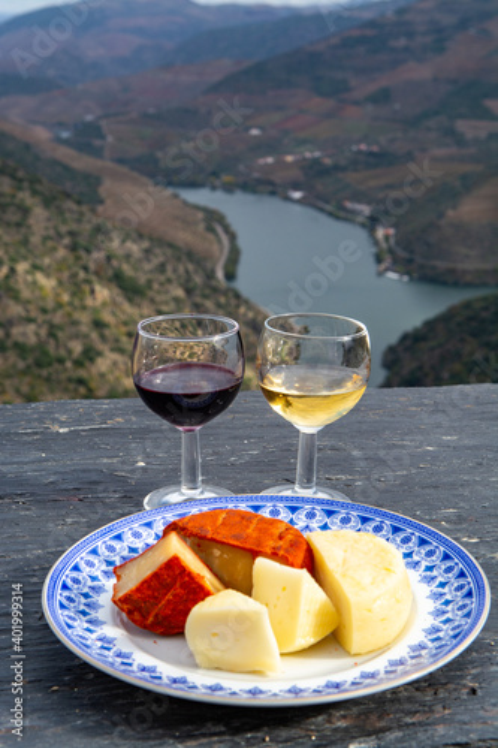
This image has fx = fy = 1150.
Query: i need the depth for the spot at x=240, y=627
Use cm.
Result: 60.3 cm from the camera.
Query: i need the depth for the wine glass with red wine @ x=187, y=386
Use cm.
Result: 79.7 cm from the camera.
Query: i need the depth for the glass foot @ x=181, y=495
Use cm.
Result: 83.4 cm from the camera.
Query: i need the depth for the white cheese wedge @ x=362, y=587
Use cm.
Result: 63.4 cm from the camera.
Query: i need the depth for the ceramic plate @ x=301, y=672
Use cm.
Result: 61.8 cm from the camera.
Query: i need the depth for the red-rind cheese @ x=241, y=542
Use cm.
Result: 65.5 cm from the camera.
